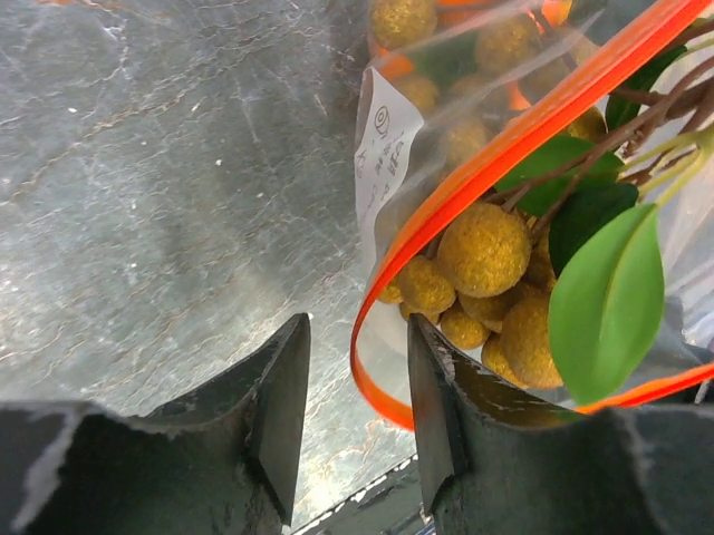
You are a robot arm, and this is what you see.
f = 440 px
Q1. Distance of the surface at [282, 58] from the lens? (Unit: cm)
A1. 22.5 centimeters

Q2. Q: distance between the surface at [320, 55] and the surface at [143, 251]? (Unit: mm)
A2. 138 millimeters

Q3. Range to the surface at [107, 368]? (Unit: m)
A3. 0.200 meters

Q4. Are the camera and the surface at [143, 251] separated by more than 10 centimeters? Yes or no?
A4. yes

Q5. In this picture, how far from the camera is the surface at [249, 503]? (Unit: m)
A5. 0.067 meters

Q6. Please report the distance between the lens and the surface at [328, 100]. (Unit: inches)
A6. 9.5 inches

